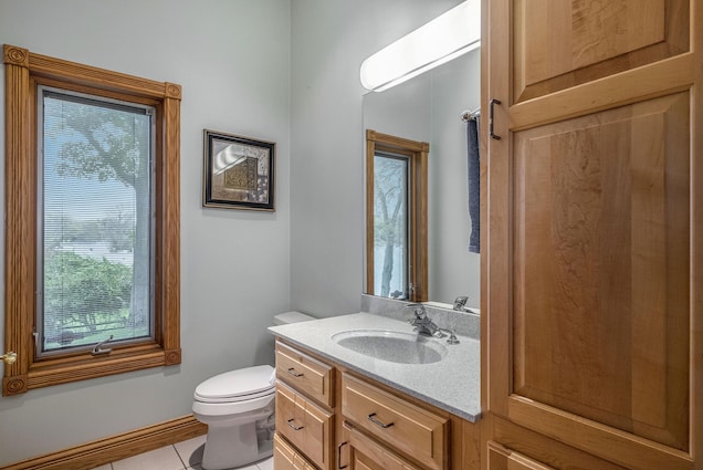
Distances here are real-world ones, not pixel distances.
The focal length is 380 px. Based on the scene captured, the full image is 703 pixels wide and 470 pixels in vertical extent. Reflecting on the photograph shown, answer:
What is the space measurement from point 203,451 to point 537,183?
2321 mm

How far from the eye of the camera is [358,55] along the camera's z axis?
2148mm

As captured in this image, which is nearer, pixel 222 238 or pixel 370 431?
pixel 370 431

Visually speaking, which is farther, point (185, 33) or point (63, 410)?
point (185, 33)

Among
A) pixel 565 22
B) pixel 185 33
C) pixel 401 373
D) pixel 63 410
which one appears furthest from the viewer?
pixel 185 33

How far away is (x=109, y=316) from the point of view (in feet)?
7.38

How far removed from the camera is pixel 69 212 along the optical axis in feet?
6.97

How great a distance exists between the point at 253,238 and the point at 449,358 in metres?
1.72

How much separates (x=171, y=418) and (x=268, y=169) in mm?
1719

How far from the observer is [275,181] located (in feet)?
9.00

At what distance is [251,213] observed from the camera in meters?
2.64

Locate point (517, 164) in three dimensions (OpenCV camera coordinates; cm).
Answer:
(37, -16, 85)

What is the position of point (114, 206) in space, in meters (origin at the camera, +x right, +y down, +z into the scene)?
(-1.41, -0.17, 2.26)

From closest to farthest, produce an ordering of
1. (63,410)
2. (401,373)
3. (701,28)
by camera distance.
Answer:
(701,28) < (401,373) < (63,410)

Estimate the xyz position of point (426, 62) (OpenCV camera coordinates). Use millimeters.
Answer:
(337, -778, 1711)

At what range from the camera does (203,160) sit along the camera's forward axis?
2.45 metres

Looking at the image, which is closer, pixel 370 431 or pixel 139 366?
pixel 370 431

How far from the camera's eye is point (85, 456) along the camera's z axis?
80.8 inches

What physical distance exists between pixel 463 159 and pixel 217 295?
5.85 ft

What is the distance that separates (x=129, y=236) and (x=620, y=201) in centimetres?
245

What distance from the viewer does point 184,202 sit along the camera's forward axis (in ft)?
7.84

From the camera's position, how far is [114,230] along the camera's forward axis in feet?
7.42

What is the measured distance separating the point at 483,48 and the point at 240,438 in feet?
7.20
